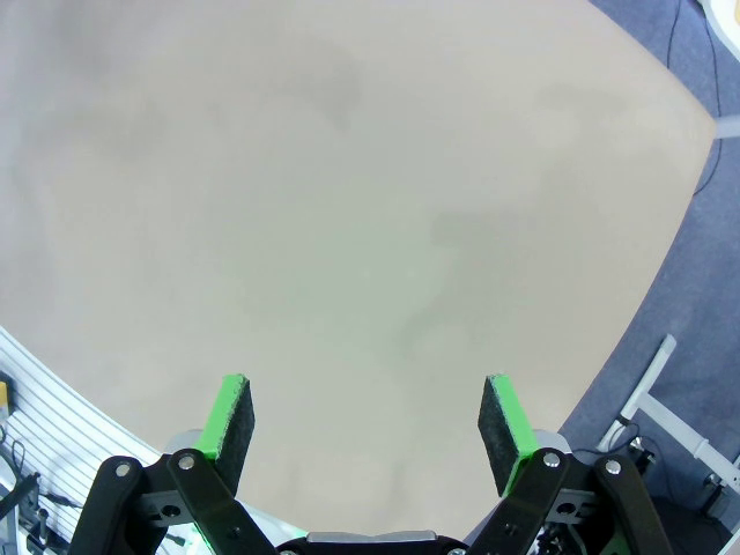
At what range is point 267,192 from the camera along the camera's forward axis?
33.6cm

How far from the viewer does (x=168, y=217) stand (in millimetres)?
339

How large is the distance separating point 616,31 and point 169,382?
1.858ft

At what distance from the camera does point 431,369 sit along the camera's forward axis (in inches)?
14.35

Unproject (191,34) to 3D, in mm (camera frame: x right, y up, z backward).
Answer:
(-168, 235, -310)

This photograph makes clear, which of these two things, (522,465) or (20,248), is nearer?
(522,465)

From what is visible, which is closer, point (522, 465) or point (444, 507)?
point (522, 465)

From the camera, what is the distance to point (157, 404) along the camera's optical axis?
37.0 cm

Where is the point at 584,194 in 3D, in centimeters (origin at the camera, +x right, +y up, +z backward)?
(19.3, 8.4, -33.8)

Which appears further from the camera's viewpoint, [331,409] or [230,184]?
[331,409]

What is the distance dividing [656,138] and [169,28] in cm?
48.9

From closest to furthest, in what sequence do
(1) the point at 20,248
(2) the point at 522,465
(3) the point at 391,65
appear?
1. (2) the point at 522,465
2. (3) the point at 391,65
3. (1) the point at 20,248

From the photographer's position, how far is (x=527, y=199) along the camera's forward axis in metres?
0.34

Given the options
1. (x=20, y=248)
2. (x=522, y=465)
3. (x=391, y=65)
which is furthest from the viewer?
(x=20, y=248)

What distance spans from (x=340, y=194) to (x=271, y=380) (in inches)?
6.97

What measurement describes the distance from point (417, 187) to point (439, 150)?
37mm

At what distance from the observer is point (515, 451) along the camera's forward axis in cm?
9.7

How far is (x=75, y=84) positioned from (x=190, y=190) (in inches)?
7.69

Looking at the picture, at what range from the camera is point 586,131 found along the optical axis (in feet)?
1.07

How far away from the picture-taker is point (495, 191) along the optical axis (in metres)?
0.34

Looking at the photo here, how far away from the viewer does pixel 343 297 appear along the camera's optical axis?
1.155 ft

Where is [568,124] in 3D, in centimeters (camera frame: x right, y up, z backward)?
(17.7, 14.7, -32.6)

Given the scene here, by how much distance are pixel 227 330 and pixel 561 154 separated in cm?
33.8
